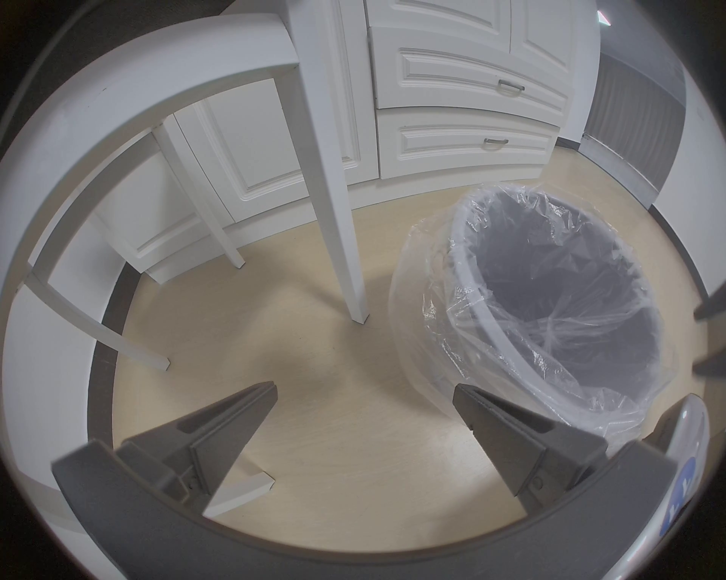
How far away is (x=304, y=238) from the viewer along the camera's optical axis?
50.3cm

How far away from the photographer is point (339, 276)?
9.48 inches

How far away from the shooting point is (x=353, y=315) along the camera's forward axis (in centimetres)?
33.5

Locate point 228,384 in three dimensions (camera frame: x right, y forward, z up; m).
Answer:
(-0.259, 0.308, -0.180)

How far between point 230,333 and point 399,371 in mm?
353

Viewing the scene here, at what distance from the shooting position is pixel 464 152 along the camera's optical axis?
464mm

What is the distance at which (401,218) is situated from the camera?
51.0cm

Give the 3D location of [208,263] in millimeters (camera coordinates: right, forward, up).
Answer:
(-471, 499, 83)

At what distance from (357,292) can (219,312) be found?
1.188 feet

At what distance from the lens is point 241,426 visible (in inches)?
2.37

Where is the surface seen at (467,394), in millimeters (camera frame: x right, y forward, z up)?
(48, 77, -48)

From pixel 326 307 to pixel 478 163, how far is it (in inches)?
24.97

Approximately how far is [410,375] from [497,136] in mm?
711

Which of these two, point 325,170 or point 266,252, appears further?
point 266,252

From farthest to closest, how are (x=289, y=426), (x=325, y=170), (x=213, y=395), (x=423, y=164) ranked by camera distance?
1. (x=423, y=164)
2. (x=213, y=395)
3. (x=289, y=426)
4. (x=325, y=170)

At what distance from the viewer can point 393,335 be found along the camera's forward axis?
0.338 meters

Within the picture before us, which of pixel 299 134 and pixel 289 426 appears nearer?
pixel 299 134

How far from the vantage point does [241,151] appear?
12.45 inches

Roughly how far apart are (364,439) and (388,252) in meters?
0.372

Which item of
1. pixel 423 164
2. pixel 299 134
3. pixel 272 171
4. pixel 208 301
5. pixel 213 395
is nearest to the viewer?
pixel 299 134

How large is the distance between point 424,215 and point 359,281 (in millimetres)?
366

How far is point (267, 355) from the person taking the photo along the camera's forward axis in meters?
0.337

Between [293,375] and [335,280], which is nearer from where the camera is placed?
[293,375]
